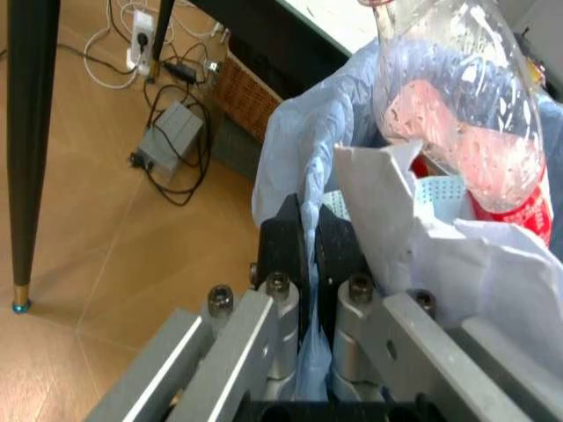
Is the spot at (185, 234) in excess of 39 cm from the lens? yes
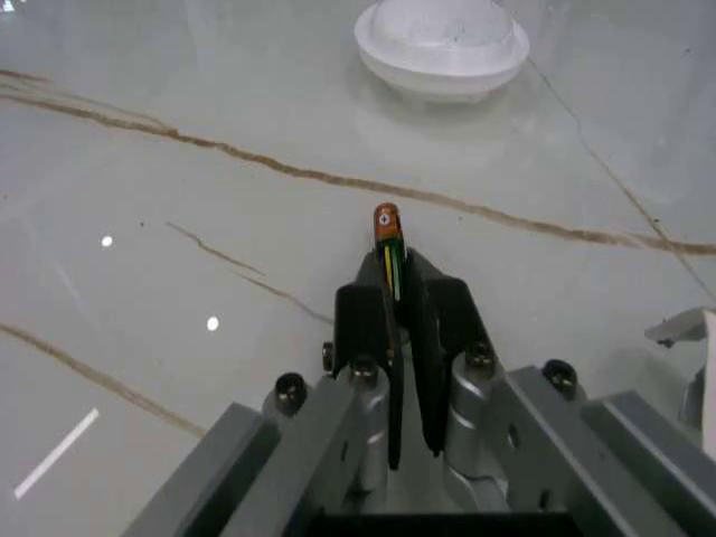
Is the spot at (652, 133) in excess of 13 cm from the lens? yes
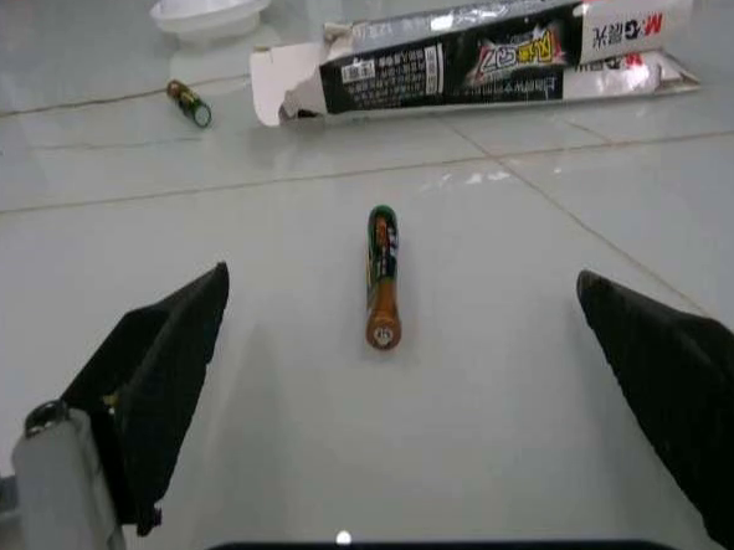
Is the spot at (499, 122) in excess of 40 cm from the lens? no
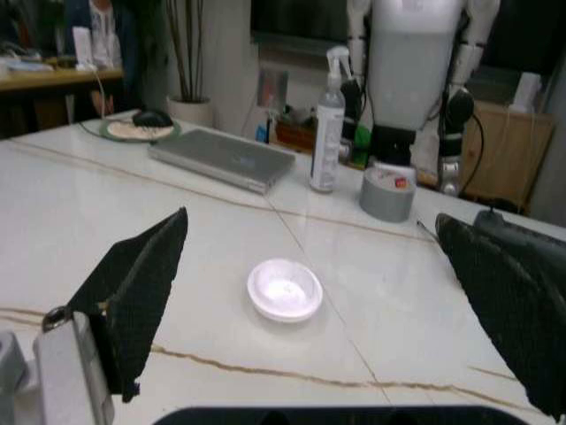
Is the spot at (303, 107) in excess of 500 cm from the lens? no
